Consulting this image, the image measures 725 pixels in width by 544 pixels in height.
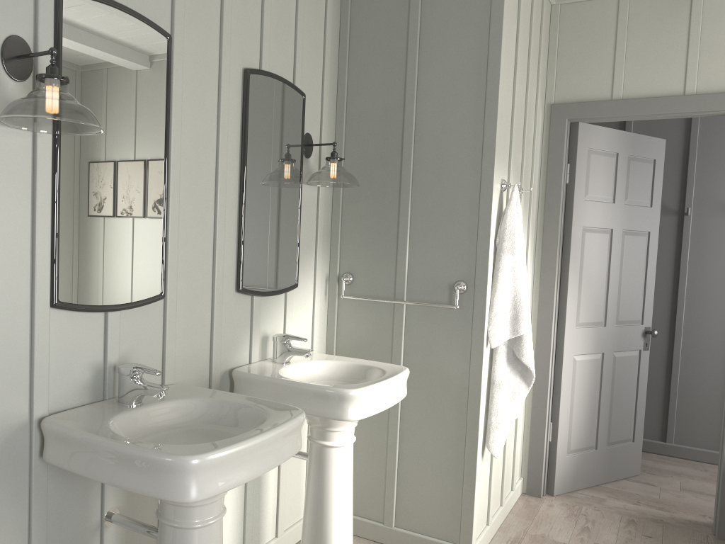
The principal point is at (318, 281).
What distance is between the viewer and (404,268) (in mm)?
2807

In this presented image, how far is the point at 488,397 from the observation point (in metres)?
2.81

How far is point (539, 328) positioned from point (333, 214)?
140cm

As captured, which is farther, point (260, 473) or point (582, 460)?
point (582, 460)

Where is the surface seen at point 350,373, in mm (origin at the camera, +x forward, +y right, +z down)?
(2598, 133, 381)

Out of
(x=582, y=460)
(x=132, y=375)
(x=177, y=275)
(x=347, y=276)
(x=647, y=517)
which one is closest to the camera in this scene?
(x=132, y=375)

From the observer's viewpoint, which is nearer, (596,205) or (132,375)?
(132,375)

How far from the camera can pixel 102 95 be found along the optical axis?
175cm

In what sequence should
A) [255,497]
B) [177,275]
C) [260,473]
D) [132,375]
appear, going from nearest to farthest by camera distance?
[260,473] → [132,375] → [177,275] → [255,497]

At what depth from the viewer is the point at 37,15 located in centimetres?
157

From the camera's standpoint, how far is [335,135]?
2956mm

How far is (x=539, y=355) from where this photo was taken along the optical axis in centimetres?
351

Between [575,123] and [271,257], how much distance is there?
1.99 meters

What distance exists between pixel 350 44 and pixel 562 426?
2369 mm

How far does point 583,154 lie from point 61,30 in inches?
111

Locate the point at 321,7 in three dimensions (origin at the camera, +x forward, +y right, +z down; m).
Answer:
(2.77, 0.02, -1.22)

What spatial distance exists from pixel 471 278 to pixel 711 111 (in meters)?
1.58

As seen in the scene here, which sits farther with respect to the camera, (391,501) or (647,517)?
(647,517)

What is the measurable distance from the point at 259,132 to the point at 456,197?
894mm

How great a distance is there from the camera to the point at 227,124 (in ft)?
7.35

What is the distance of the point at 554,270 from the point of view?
11.3 feet

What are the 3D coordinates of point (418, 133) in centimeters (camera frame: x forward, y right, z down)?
(277, 44, -66)

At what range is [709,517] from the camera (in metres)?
3.37
